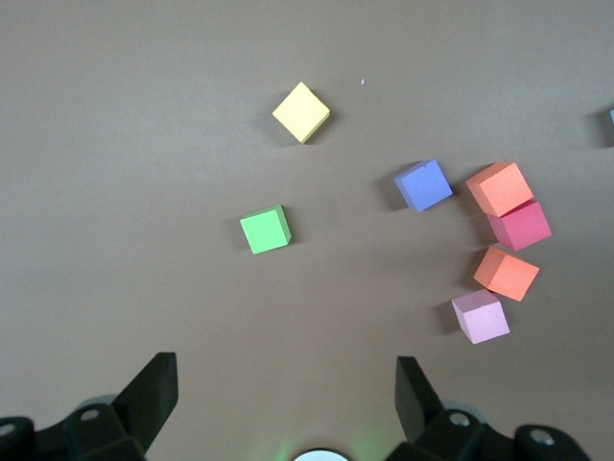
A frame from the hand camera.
[request] With the camera turned upside down around its lens axis, which side of the pink block at column 478, row 309 would the green cube at column 265, row 226 be on, left or right?
[reply] Right
[request] In a y-up frame laid over the photo, is the y component of the offset vector from the green cube at column 265, row 226 toward the pink block at column 478, row 309 negative or positive?
[reply] Negative
[request] Is the orange block at column 508, row 276 less or more of a hazard to an arm working on the left side of the view than to one on the right?
[reply] Less
[request] A person faces the camera. To push the orange block at column 508, row 276 toward the green cube at column 265, row 226, which way should they slide it, their right or left?
[reply] Right
